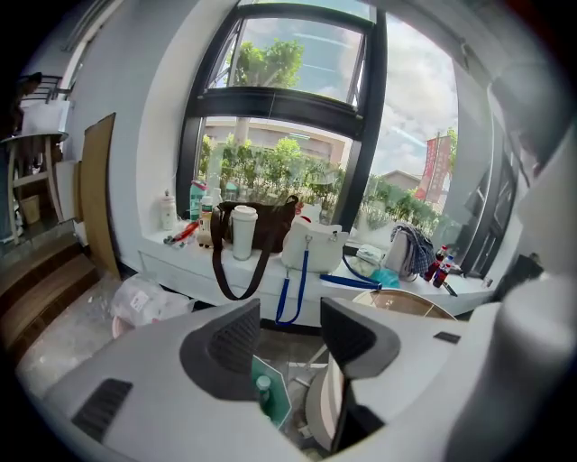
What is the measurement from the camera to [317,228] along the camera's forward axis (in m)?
0.478

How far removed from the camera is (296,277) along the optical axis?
1.569ft

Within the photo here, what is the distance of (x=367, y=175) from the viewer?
21.61 inches

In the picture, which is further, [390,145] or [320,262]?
[390,145]

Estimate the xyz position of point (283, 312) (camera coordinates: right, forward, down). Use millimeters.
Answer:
(-22, 532, 342)

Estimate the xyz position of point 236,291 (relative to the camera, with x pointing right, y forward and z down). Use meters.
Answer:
(-0.197, 0.473, 0.221)

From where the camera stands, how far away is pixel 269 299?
20.14 inches

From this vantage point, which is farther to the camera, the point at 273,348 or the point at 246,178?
the point at 246,178

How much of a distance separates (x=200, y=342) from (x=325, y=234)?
0.451 meters

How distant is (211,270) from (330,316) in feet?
1.712

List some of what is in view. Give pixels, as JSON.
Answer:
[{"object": "green-capped bottle", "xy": [264, 385]}]

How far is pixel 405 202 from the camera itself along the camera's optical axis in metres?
0.754

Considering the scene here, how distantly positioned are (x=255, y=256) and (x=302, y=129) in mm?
715

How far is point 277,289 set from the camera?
48.5cm

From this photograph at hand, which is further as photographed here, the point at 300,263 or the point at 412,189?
the point at 412,189

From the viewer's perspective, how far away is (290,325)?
1.935 feet

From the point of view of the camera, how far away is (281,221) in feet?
1.846

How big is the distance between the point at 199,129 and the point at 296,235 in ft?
2.697
